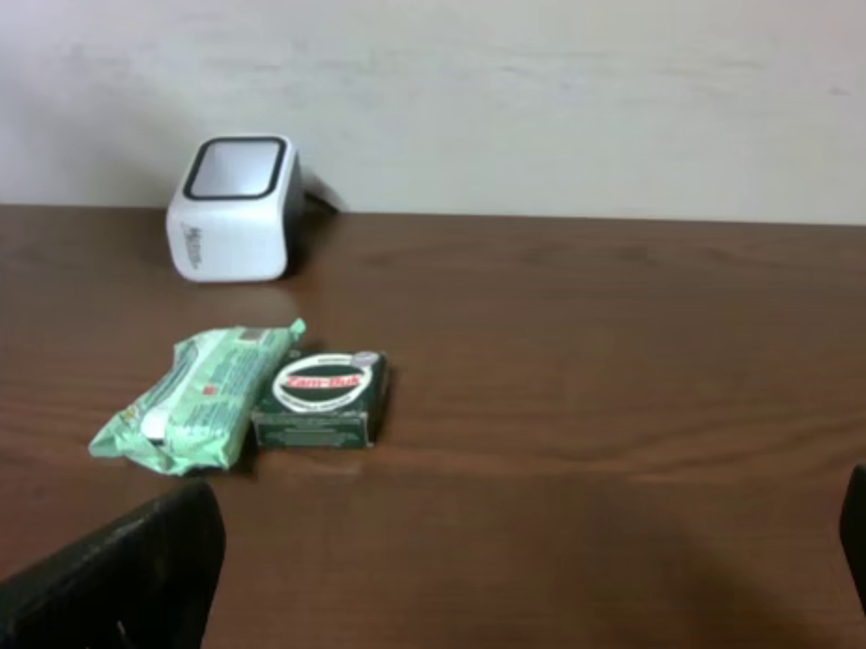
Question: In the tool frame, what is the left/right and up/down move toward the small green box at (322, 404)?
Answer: Go 10.9 centimetres to the left and 11.1 centimetres down.

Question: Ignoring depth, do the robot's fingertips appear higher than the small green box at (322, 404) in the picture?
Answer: No.

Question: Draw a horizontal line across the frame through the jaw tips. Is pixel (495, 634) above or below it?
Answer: In the frame, pixel (495, 634) is below the jaw tips.

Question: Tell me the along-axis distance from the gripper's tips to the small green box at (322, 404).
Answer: Around 20.3 centimetres forward.

